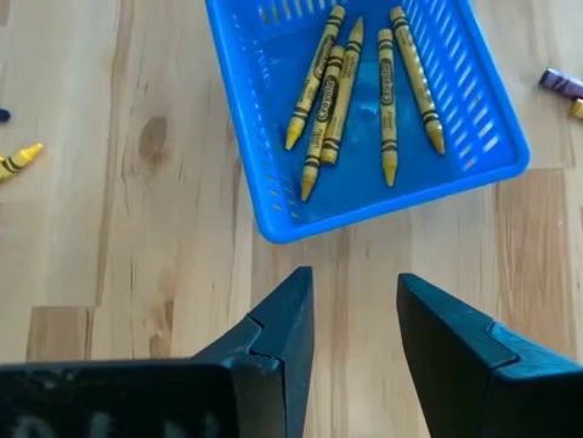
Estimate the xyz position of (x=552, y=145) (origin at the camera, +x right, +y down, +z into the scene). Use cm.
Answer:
(14.1, -4.0, 20.0)

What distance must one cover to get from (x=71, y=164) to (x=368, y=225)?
0.619 feet

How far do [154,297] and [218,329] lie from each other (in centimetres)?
4.2

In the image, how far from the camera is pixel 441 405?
74 mm

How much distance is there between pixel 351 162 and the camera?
0.218m

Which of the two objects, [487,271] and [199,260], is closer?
[487,271]

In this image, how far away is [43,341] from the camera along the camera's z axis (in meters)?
0.238

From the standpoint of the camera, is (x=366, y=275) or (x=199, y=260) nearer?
(x=366, y=275)

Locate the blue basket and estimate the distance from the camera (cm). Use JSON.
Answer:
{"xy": [356, 122], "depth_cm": 22.2}

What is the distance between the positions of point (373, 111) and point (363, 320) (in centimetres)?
11.6

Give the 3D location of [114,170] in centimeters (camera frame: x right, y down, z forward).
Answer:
(-10.7, -2.9, 25.1)

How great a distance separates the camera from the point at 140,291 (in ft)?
0.761

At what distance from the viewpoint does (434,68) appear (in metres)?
0.205

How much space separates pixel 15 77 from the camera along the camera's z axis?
0.280 m

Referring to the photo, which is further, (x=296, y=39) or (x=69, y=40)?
(x=69, y=40)

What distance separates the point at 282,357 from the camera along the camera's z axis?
6.1 centimetres

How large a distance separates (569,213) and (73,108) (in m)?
0.302

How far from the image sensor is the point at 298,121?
0.221 metres
